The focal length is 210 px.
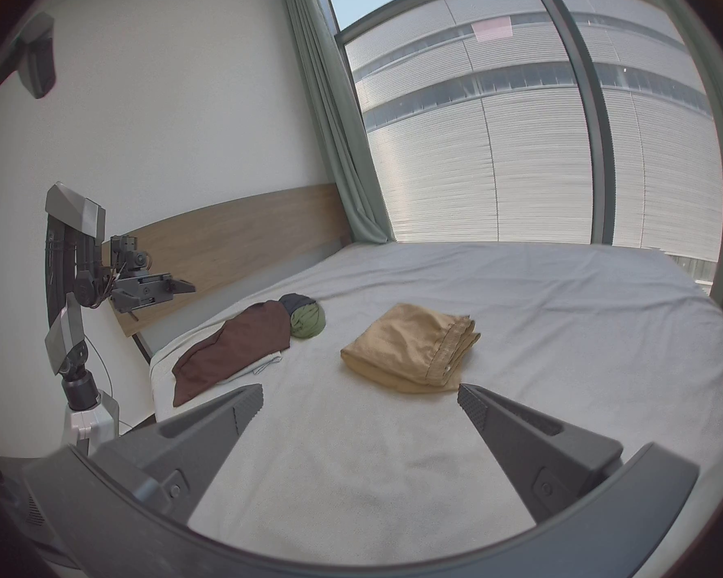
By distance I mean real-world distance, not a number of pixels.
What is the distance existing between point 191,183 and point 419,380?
3.904 ft

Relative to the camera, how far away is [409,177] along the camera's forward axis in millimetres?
1217

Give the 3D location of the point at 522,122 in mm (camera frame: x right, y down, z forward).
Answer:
(853, -864, 746)

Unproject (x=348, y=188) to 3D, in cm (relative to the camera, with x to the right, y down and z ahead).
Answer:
(-8.9, -67.6, 133.5)

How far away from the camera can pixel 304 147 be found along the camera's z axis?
123.7cm

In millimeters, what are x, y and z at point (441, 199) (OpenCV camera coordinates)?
(488, -541, 1176)

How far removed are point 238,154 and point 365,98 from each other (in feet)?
2.989

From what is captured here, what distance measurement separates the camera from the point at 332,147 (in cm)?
122.7

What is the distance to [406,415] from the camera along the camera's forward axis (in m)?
0.314

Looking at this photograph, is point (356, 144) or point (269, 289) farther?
point (356, 144)

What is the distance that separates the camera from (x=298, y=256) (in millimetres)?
1248

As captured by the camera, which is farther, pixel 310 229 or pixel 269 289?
pixel 310 229

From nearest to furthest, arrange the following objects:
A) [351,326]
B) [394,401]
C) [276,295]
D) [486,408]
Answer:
1. [486,408]
2. [394,401]
3. [351,326]
4. [276,295]

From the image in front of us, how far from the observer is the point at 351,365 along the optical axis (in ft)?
1.420

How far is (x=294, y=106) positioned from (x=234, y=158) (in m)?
0.642

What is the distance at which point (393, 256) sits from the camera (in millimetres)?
1098

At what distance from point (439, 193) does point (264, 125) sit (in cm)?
114.4

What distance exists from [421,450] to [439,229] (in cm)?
124.7

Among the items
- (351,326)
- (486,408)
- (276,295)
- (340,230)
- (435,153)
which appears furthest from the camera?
(340,230)

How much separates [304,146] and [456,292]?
1.343 meters

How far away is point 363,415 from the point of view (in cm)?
33.4

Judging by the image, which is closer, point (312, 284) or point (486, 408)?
point (486, 408)

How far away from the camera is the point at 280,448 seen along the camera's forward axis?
0.292 meters
